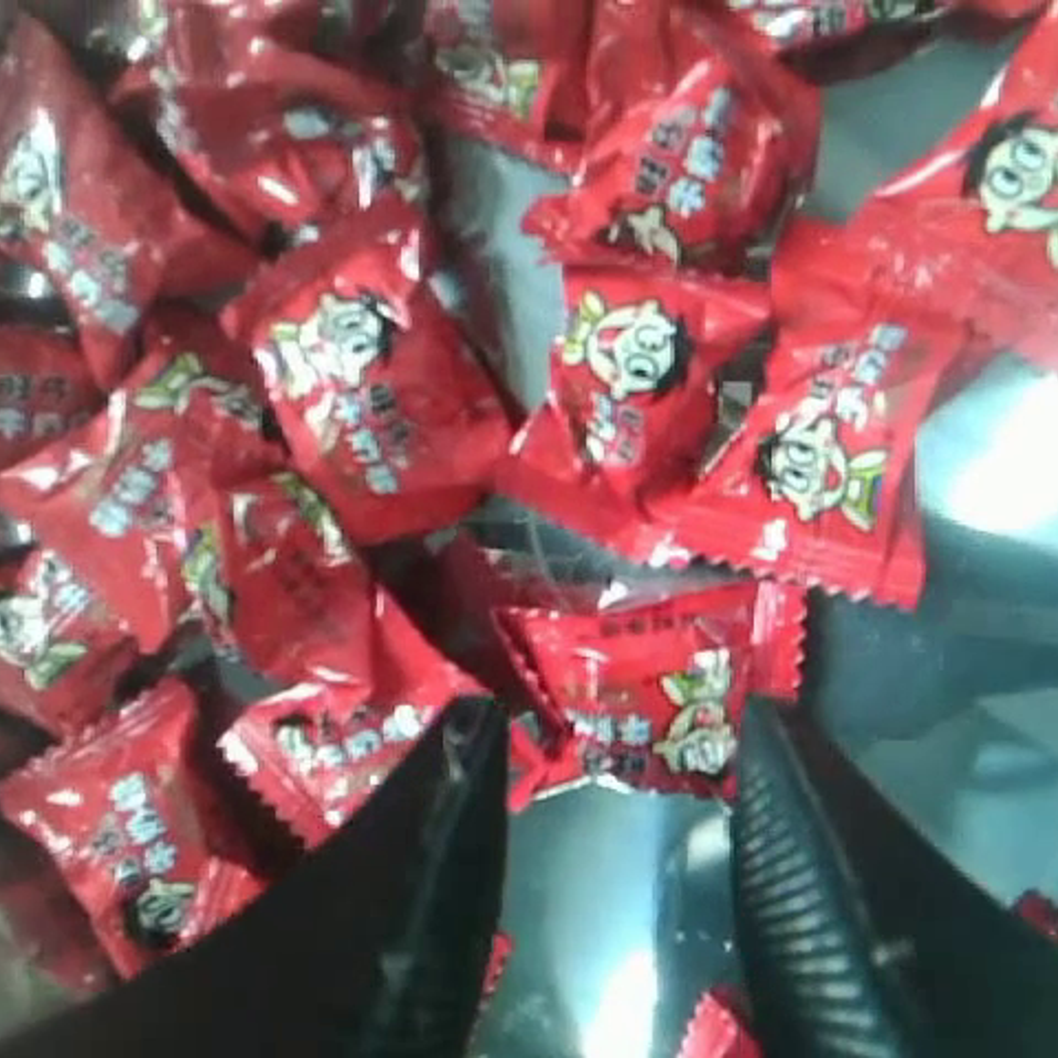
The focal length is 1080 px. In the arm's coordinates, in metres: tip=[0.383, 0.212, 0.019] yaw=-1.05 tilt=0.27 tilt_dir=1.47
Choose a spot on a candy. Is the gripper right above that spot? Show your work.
Candy: pixel (40, 649)
Spot straight below the gripper: (658, 705)
Error right in the image: about -0.082 m
Error up in the image: about 0.002 m
Image right, in the arm's axes = (cos(yaw), sin(yaw)) = (cos(-1.05), sin(-1.05)) = (0.498, -0.867)
Image up, in the arm's axes = (-sin(yaw), cos(yaw)) = (0.867, 0.498)
Move = error right * image right + error up * image up = -0.082 * (0.498, -0.867) + 0.002 * (0.867, 0.498) = (-0.039, 0.072) m
Target = tip + move = (0.383, 0.212) + (-0.039, 0.072) = (0.344, 0.284) m
Distance to move = sqrt((-0.039)^2 + 0.072^2) = 0.082 m
Lined up (within 0.02 m)? 0.082 >= 0.02, so no
